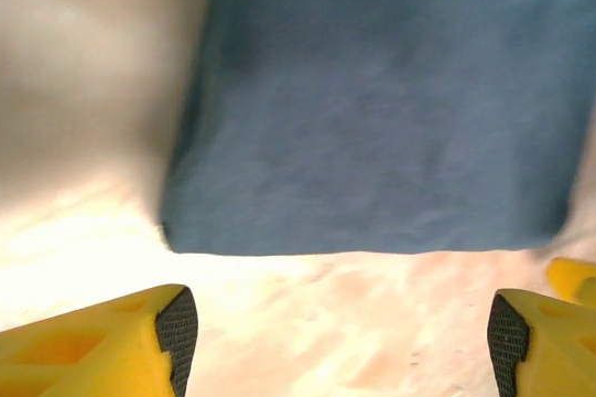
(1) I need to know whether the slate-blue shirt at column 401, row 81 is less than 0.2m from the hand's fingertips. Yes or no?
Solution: Yes
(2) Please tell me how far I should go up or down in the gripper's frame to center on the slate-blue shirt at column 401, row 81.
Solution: Up 0.027m
